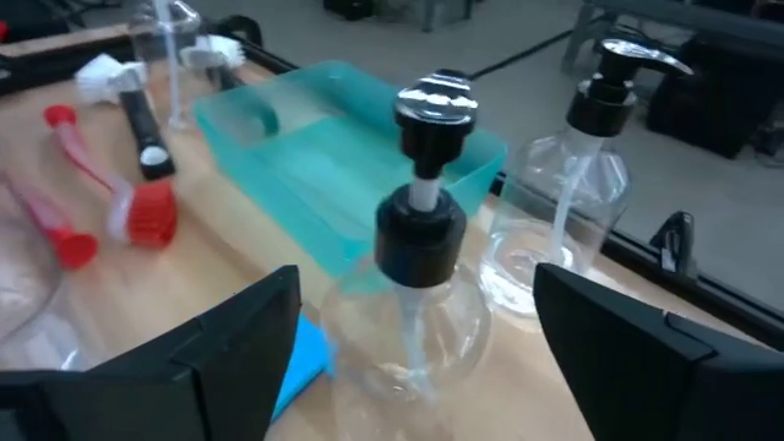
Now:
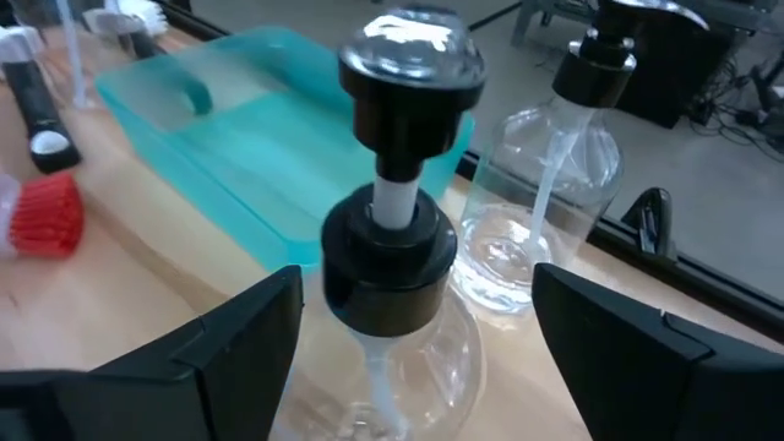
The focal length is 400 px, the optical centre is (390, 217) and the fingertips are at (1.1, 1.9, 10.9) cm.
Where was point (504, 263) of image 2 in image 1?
[528, 272]
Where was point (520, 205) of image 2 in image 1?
[544, 220]
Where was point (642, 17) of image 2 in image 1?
[638, 64]
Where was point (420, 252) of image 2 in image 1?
[441, 228]
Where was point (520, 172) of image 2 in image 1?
[541, 189]
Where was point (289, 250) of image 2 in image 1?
[345, 246]
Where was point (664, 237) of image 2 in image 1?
[685, 256]
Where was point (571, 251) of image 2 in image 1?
[587, 262]
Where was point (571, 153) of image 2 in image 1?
[584, 174]
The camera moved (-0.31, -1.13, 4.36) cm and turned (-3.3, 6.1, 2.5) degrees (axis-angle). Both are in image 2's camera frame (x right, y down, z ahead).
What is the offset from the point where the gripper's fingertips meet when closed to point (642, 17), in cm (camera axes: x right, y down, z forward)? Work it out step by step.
Match in image 1: (638, 64)
Lens distortion: small
With the camera's turn undone = (638, 64) rotated by (3.3, -6.1, -2.5) degrees = (581, 37)
Disparity in x = 581 - 642 = -61 px
Pixels from centre = 581 - 390 = 191 px
Depth = (focal length × move right - pixels from centre × move ahead) / disparity = (400 × (-0.31) - 191 × 4.36) / (-61) = (-124 - 832.76) / (-61) = -956.76 / (-61) = 15.7 cm
Right of the camera ≈ 10.1 cm
Down from the camera ≈ -8.0 cm
From the fingertips = (right, down, depth) - fingertips = (10.1, -8.0, 15.7) - (1.1, 1.9, 10.9) = (9.0, -9.9, 4.8) cm
Would closing now pinch that exact spot? no
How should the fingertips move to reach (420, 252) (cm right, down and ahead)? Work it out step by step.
Match in image 1: (441, 228)
Lens distortion: small
With the camera's turn undone = (441, 228) rotated by (3.3, -6.1, -2.5) degrees = (398, 204)
Disparity in y = 204 - 252 = -48 px
Pixels from centre = 204 - 217 = -13 px
Depth = (focal length × move down - pixels from centre × move ahead) / disparity = (400 × (-1.13) - (-13) × 4.36) / (-48) = (-452 - (-56.68)) / (-48) = -395.32 / (-48) = 8.2 cm
Right of the camera = (x - centre x) × depth / focal length = (420 - 390) × 8.2 / 400 = 0.6 cm
Down from the camera = (y - centre y) × depth / focal length = (252 - 217) × 8.2 / 400 = 0.7 cm
From the fingertips = (right, down, depth) - fingertips = (0.6, 0.7, 8.2) - (1.1, 1.9, 10.9) = (-0.5, -1.2, -2.7) cm
Would closing now pinch that exact spot? no
